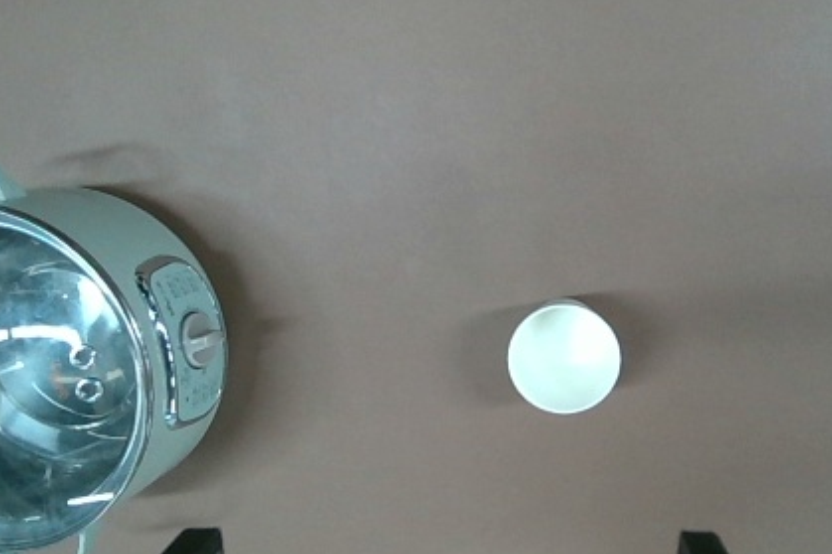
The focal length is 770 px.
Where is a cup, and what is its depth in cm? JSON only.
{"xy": [564, 352], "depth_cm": 52.4}
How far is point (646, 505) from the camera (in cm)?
62.6
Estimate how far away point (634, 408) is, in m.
0.614
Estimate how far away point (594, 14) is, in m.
0.570
